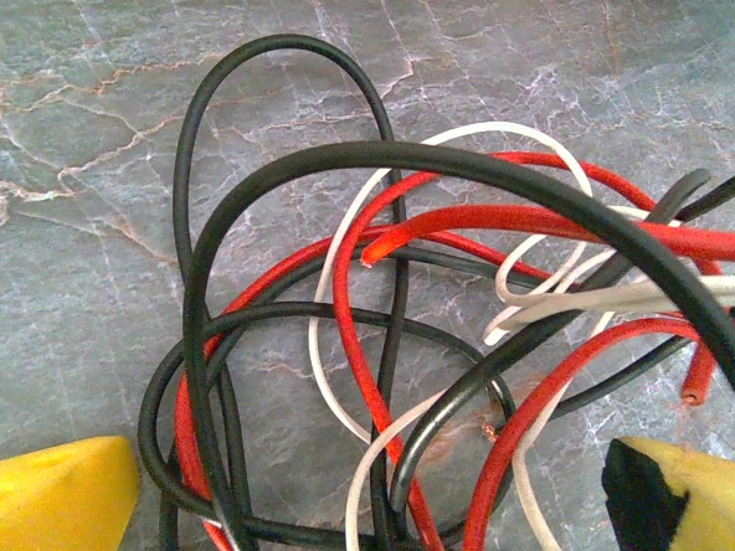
Operator: Point (536, 282): more than 0.06 metres from the lens or not? (Y/N)
Robot: Y
Operator: Point (561, 477) vs point (694, 525), which is nearer the lens?
Robot: point (694, 525)
Operator: Answer this for the image: point (201, 544) closer to the camera than point (278, 209)? (Y/N)
Robot: Y
